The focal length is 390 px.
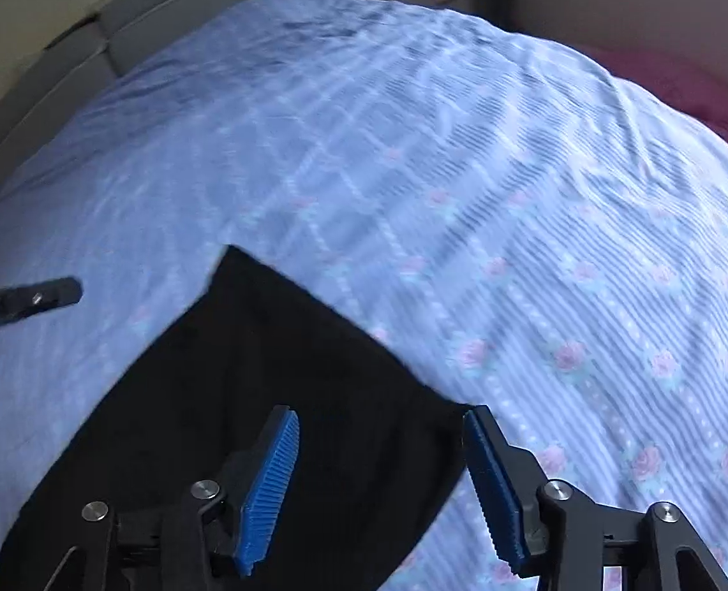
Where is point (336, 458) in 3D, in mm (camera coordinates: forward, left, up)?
(227, 17, -99)

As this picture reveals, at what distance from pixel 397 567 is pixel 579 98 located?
0.495 meters

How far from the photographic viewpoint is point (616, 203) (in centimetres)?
27.9

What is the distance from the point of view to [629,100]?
35.7 centimetres

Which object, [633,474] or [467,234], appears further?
[467,234]

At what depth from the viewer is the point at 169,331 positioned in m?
0.332

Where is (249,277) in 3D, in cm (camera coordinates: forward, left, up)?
(33.7, 10.0, 1.7)

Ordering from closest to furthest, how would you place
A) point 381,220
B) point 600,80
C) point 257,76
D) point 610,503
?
point 610,503 < point 381,220 < point 600,80 < point 257,76

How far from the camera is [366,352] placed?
0.864 ft

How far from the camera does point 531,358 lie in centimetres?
23.4

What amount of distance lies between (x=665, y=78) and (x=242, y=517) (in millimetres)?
1403

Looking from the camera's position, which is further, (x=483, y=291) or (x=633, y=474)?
(x=483, y=291)

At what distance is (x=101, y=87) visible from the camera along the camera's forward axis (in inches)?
42.35

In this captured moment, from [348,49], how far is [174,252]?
0.499 meters

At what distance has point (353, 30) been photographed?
706 mm

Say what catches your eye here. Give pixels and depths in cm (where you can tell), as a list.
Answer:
- blue flowered sheet (566, 227): 28.0 cm
- pants (244, 438)

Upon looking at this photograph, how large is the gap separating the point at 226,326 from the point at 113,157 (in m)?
0.668

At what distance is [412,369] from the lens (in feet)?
0.830
